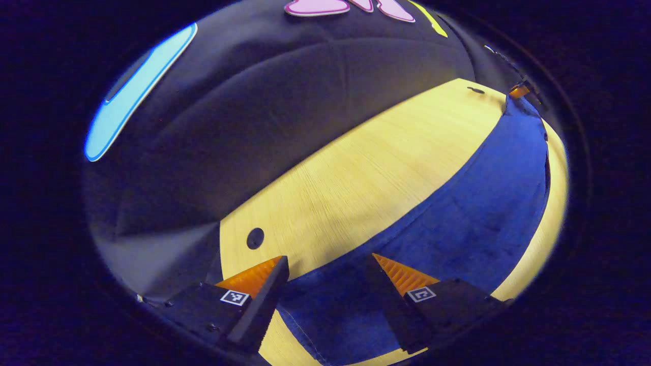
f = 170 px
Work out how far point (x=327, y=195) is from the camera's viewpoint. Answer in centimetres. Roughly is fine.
Around 27 centimetres.

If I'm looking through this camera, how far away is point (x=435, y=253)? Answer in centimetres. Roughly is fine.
15 centimetres from the camera.

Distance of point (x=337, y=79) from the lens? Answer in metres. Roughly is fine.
The depth is 0.20 metres.

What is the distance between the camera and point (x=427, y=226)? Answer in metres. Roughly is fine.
0.17 metres, roughly.

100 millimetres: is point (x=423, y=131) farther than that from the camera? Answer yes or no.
yes

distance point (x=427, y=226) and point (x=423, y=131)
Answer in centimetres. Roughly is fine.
Estimated: 21 centimetres.

